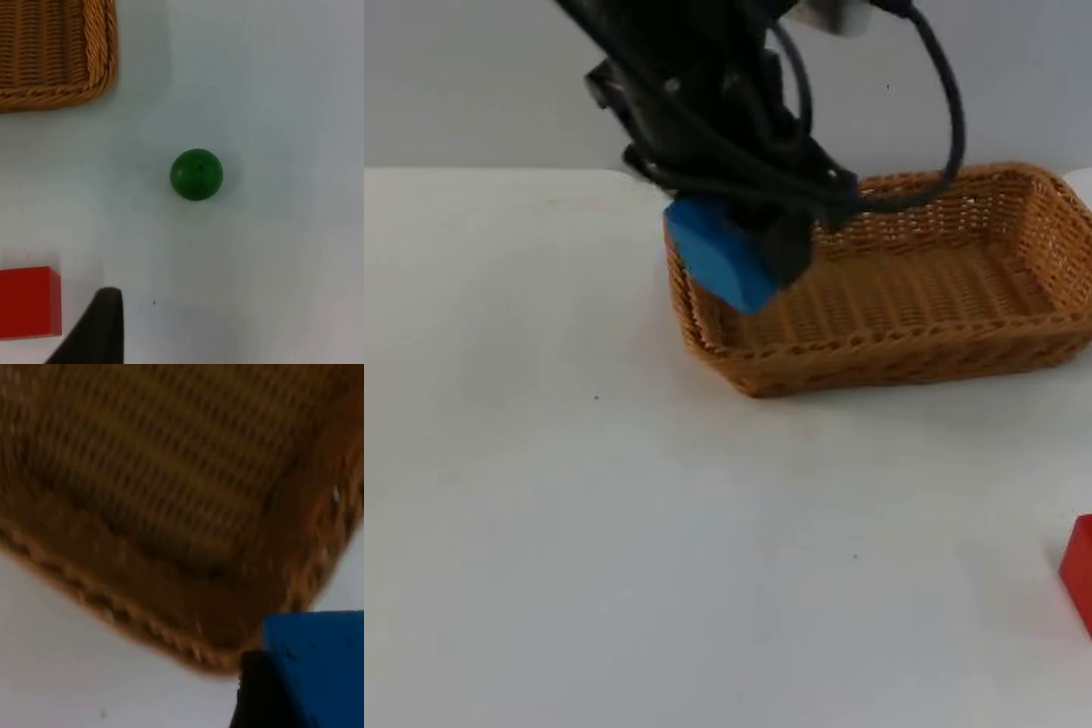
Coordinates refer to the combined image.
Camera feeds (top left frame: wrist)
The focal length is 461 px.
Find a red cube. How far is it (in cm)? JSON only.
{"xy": [21, 302], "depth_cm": 33.0}
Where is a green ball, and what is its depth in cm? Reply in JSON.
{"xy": [197, 174], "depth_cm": 37.8}
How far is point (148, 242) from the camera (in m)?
0.40
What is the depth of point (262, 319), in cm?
37.3
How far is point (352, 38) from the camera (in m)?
0.46
